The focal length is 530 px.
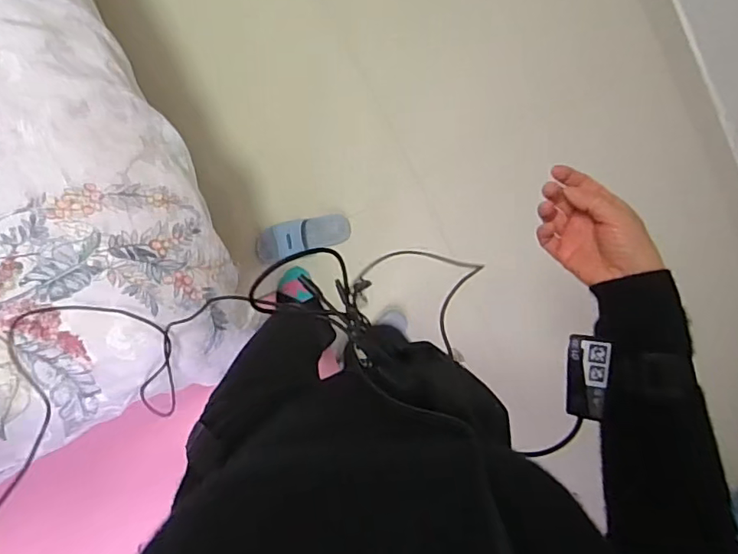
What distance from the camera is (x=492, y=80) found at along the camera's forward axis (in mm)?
2002

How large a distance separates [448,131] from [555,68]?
42.0 cm

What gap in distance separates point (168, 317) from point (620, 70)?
1.54 metres

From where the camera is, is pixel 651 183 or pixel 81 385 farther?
pixel 651 183

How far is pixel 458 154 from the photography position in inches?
80.98

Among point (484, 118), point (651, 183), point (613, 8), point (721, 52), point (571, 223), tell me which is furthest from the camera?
point (484, 118)

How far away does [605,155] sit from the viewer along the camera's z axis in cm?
185.8

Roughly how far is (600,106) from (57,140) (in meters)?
1.62

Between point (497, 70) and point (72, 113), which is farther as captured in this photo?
point (497, 70)

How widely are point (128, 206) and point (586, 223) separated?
0.66 metres

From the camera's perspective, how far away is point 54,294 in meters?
0.80

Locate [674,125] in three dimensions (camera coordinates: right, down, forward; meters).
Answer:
(0.907, -0.446, 1.616)

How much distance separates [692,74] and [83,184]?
153.6cm

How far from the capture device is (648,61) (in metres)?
1.59

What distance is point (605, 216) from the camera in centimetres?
46.5

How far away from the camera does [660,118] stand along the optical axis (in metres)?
1.64

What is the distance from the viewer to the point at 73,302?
31.57 inches

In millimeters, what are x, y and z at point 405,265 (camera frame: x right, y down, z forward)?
(93, -28, 1363)

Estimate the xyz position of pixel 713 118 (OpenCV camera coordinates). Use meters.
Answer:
(0.940, -0.431, 1.487)

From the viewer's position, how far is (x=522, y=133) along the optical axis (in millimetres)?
1954

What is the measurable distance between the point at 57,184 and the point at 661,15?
61.27 inches

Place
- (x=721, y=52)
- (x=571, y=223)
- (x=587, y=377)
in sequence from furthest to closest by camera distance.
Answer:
1. (x=721, y=52)
2. (x=571, y=223)
3. (x=587, y=377)
